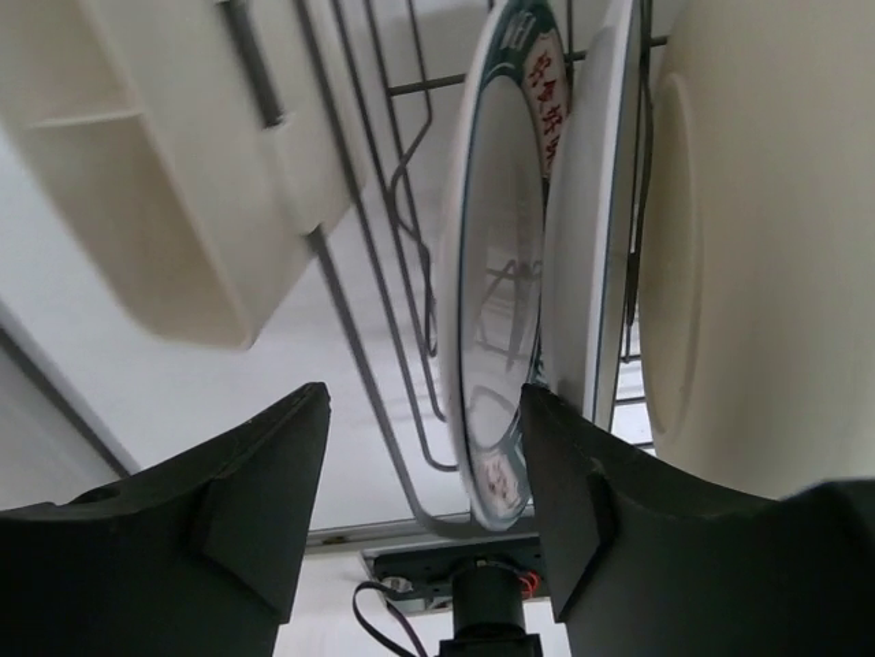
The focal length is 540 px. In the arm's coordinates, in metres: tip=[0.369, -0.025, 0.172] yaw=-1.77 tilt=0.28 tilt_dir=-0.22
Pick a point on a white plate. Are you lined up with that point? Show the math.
White plate: pixel (594, 181)
Going straight down, the gripper lands at: (427, 203)
Gap right in the picture ~ 0.043 m
Gap up in the picture ~ 0.057 m
Picture right, in the arm's axes = (cos(yaw), sin(yaw)) = (cos(-1.77), sin(-1.77)) = (-0.198, -0.980)
Picture up, in the arm's axes = (-sin(yaw), cos(yaw)) = (0.980, -0.198)
Move = gap right * picture right + gap up * picture up = 0.043 * (-0.198, -0.980) + 0.057 * (0.980, -0.198) = (0.047, -0.053) m
Goal = tip + move = (0.369, -0.025) + (0.047, -0.053) = (0.416, -0.078) m
Distance to move = sqrt(0.047**2 + (-0.053)**2) = 0.071 m
Lined up (within 0.02 m)? 0.071 >= 0.02, so no
